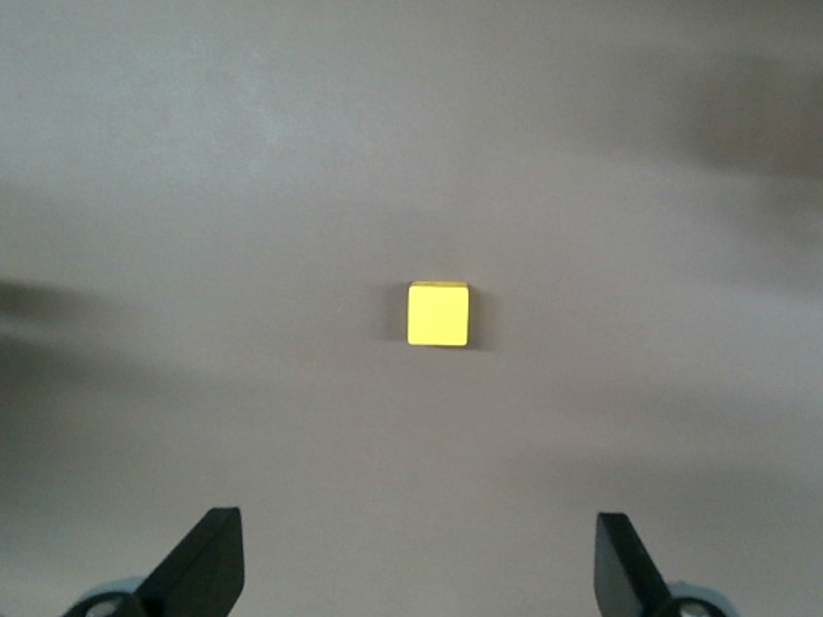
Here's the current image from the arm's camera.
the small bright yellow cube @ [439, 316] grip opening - 5 centimetres
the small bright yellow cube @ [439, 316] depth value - 50 centimetres
